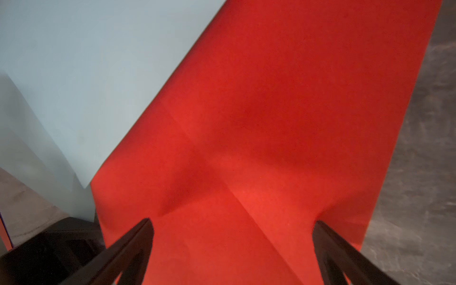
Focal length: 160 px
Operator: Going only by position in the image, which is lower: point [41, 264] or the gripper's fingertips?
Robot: point [41, 264]
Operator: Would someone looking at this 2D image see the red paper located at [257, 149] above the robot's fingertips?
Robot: yes
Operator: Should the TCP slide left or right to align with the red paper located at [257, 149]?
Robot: right
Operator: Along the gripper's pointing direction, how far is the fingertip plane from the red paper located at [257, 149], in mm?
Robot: 9 mm
